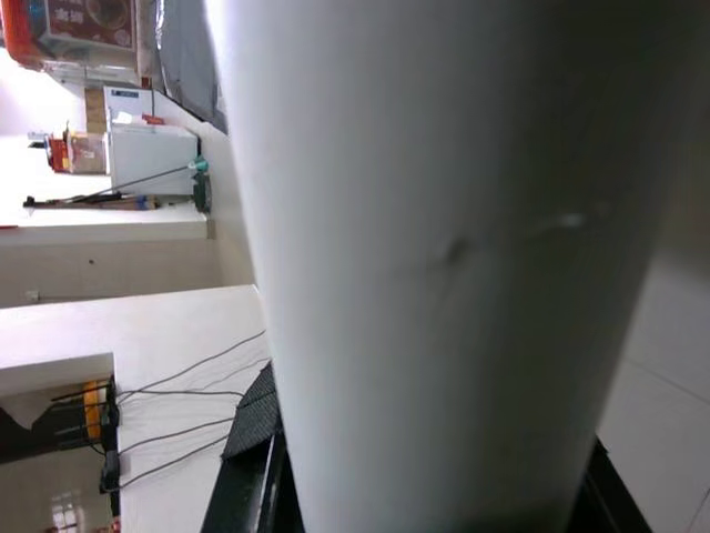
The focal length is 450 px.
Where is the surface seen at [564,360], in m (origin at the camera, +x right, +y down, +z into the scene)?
(0.027, 0.012, 0.059)

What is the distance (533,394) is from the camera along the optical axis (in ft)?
0.197

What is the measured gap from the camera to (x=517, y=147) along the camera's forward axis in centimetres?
4.7

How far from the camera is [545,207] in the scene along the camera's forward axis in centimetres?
4.9

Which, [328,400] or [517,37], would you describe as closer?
[517,37]

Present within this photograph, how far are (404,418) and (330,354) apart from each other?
0.013 metres

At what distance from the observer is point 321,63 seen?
0.047 metres

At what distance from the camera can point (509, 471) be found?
0.066 metres

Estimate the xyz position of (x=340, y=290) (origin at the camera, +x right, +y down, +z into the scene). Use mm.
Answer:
(-2, 3, 55)

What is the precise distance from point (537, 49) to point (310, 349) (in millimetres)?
44

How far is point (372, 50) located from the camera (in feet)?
0.149

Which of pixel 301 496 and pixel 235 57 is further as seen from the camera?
pixel 301 496

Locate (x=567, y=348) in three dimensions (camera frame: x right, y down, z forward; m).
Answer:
(0.027, 0.011, 0.058)

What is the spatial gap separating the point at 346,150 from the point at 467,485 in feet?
0.165

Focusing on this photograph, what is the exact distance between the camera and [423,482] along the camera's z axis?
0.065 meters

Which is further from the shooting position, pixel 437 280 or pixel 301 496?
pixel 301 496

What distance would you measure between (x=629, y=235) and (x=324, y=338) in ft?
0.129

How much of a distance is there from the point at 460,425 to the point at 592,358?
0.066 ft

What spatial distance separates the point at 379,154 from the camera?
0.158 ft

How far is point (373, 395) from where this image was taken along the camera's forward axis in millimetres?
60
